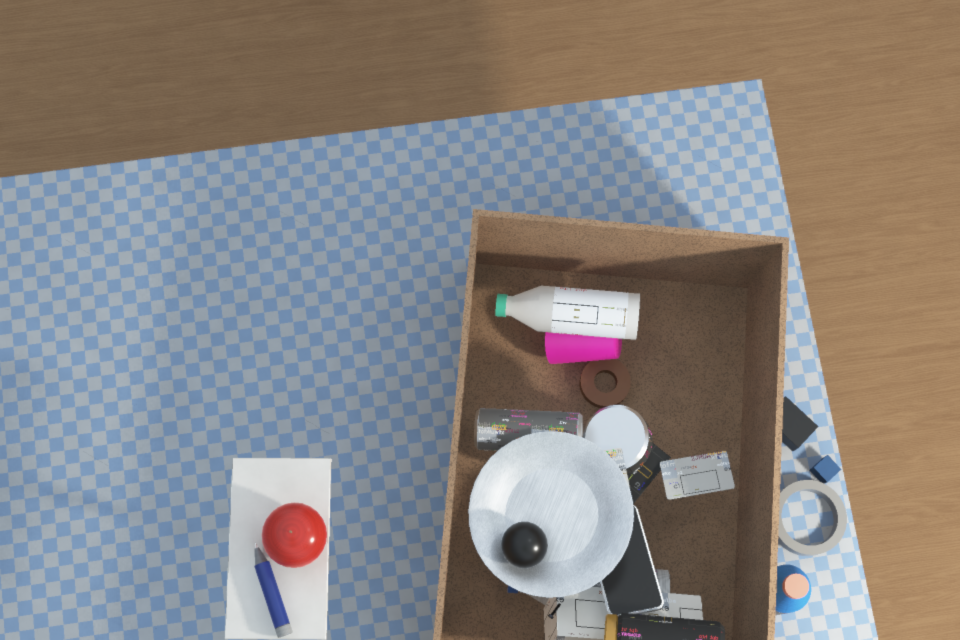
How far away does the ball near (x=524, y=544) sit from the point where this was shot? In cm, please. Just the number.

172

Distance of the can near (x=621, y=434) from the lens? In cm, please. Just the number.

182

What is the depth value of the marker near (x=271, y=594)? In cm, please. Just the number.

168

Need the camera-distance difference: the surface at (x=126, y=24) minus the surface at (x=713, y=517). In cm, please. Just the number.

87

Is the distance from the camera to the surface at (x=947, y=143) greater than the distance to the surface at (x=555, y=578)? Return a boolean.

true

